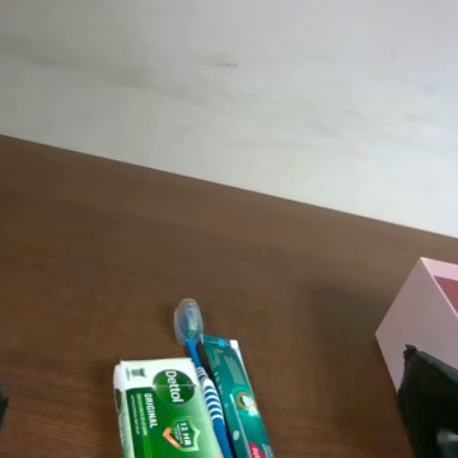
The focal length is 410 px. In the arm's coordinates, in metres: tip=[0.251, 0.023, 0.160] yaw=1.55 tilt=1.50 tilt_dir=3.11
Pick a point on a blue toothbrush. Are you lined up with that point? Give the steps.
Blue toothbrush: pixel (187, 313)
Going straight down, the gripper lands: below the picture
Gap right in the picture ≈ 0.017 m
Gap up in the picture ≈ 0.191 m
Picture right, in the arm's axes = (cos(yaw), sin(yaw)) = (cos(1.55), sin(1.55)) = (0.021, 1.000)
Picture up, in the arm's axes = (-sin(yaw), cos(yaw)) = (-1.000, 0.021)
Move = gap right × picture right + gap up × picture up = 0.017 × (0.021, 1.000) + 0.191 × (-1.000, 0.021) = (-0.191, 0.021) m
Goal = tip + move = (0.251, 0.023) + (-0.191, 0.021) = (0.060, 0.044) m
Distance to move = √((-0.191)² + 0.021²) = 0.192 m
Lined up (within 0.02 m)? 0.192 ≥ 0.02, so no
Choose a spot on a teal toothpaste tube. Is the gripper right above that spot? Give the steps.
Teal toothpaste tube: pixel (244, 421)
Going straight down, the gripper lands: below the picture
Gap right in the picture ≈ 0.060 m
Gap up in the picture ≈ 0.103 m
Picture right, in the arm's axes = (cos(yaw), sin(yaw)) = (cos(1.55), sin(1.55)) = (0.021, 1.000)
Picture up, in the arm's axes = (-sin(yaw), cos(yaw)) = (-1.000, 0.021)
Move = gap right × picture right + gap up × picture up = 0.060 × (0.021, 1.000) + 0.103 × (-1.000, 0.021) = (-0.102, 0.062) m
Goal = tip + move = (0.251, 0.023) + (-0.102, 0.062) = (0.149, 0.085) m
Distance to move = √((-0.102)² + 0.062²) = 0.119 m
Lined up (within 0.02 m)? 0.119 ≥ 0.02, so no
